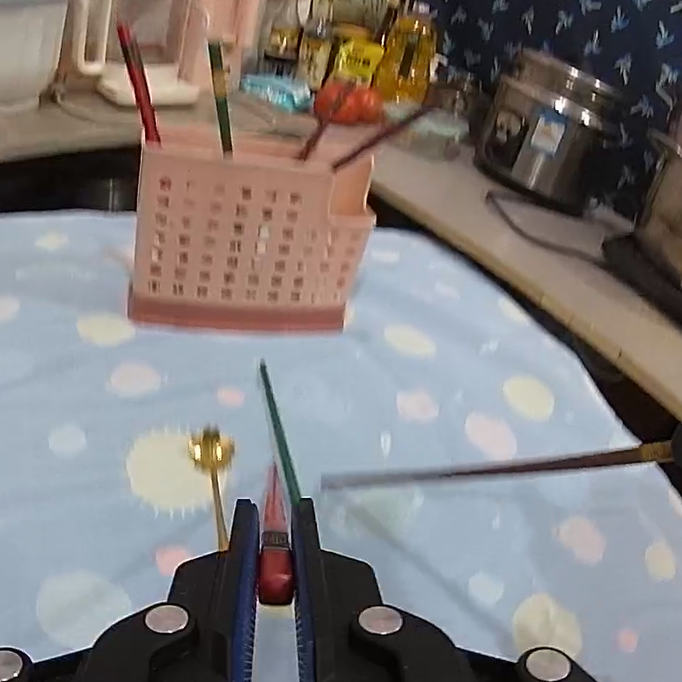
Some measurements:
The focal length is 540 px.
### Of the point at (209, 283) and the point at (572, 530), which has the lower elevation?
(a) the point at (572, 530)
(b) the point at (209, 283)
a

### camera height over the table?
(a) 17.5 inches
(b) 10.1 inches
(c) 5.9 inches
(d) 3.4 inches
b

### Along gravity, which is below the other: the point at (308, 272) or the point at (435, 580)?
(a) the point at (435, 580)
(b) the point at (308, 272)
a

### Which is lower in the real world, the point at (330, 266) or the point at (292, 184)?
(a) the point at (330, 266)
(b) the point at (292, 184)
a

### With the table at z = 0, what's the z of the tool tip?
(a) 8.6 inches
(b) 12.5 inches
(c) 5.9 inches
c

